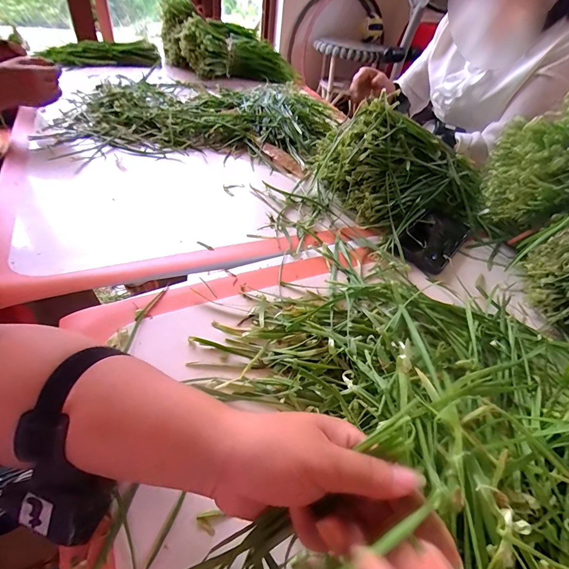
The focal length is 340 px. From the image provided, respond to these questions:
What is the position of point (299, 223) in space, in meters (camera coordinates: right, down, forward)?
(0.024, -0.095, 0.533)

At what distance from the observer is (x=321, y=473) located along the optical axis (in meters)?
0.189

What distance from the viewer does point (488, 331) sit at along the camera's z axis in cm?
40.8

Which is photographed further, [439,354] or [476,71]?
[476,71]

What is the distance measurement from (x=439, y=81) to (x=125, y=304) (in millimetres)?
927

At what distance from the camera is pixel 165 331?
1.244 ft

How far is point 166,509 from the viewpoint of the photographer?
26.0cm

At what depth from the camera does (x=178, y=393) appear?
236 millimetres

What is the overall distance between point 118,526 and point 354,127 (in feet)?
1.985

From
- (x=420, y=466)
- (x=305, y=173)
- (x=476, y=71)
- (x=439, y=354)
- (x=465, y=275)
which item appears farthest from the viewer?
(x=476, y=71)

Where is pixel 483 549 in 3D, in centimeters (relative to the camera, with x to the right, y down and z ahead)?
(12.6, 16.8, 21.6)

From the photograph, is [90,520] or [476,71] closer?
[90,520]

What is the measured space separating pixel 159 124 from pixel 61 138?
0.201 metres

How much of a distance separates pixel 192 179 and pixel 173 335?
0.396 metres

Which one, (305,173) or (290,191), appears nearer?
(290,191)

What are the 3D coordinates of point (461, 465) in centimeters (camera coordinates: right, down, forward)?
(12.5, 12.8, 24.1)

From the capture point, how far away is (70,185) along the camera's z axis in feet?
2.104

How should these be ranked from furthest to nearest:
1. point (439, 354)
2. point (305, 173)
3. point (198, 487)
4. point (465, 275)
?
point (305, 173) → point (465, 275) → point (439, 354) → point (198, 487)

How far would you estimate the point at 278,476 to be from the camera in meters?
0.188

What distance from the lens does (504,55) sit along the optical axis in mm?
784

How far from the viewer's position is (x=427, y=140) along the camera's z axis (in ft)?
2.074

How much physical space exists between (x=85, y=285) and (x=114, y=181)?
11.29 inches

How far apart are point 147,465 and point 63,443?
0.059 m
